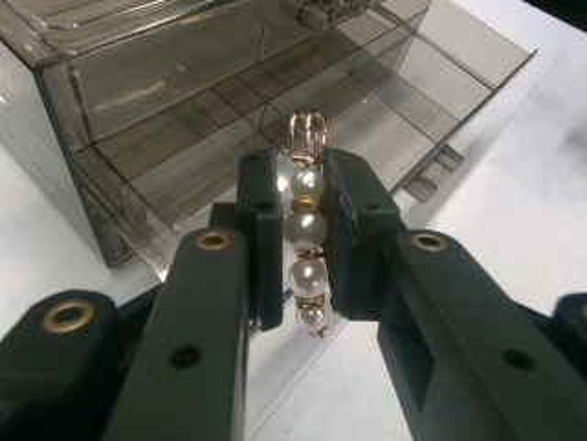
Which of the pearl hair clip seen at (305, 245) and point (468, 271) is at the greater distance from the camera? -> That would be the pearl hair clip seen at (305, 245).
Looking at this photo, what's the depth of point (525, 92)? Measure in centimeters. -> 32 cm from the camera.
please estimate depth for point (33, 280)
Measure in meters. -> 0.16 m or so.
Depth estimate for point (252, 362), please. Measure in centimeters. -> About 16 cm.
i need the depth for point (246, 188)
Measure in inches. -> The camera is 4 in from point (246, 188).
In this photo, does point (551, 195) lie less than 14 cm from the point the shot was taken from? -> No
